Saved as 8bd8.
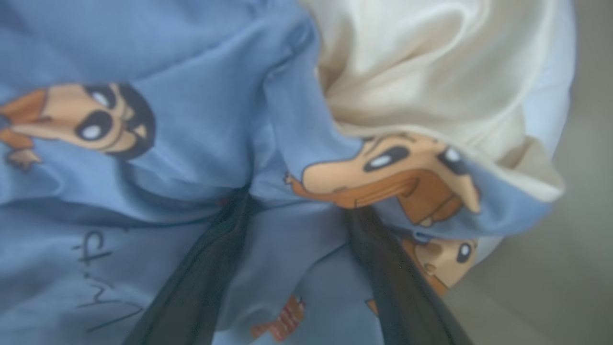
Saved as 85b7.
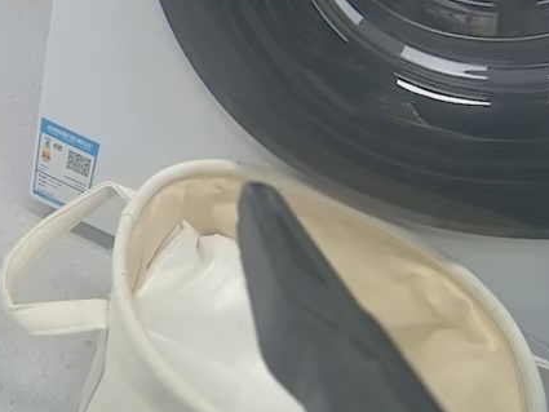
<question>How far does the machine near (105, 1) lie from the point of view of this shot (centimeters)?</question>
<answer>50.7</answer>
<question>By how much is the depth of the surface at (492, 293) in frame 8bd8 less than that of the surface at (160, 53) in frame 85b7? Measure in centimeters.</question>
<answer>26.4</answer>
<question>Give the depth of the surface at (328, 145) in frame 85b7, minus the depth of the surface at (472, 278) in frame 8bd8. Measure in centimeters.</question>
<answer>23.1</answer>
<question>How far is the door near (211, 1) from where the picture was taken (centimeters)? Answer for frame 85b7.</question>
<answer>45.2</answer>
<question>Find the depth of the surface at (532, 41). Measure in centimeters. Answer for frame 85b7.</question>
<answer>49.2</answer>
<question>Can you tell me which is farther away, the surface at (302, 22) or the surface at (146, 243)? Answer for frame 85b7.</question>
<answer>surface at (146, 243)</answer>
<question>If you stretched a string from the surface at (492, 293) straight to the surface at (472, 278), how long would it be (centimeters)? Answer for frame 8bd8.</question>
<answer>2.4</answer>
